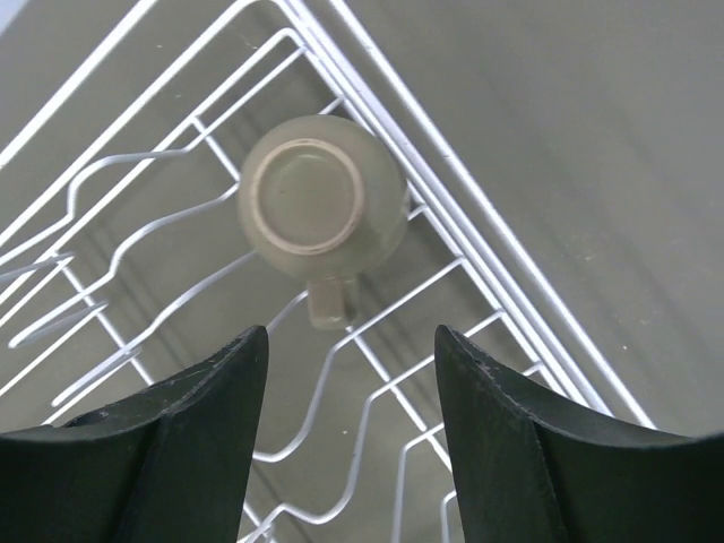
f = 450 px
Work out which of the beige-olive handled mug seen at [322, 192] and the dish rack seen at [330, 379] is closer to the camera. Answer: the beige-olive handled mug
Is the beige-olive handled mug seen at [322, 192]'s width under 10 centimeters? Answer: yes
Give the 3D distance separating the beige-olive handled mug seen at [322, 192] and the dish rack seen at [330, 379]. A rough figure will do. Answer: 0.12 meters
